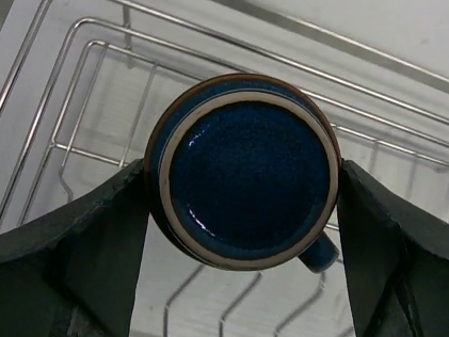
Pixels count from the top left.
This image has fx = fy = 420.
Q: Hey, how wide's the dark blue mug? (Unit: m) Round it.
A: 0.06 m
Q: How far is the dish rack located at (67, 21) to the dark blue mug located at (243, 171)? (Unit: m) Round it.
A: 0.20 m
Q: the dark blue mug or the dish rack nearer to camera
A: the dark blue mug
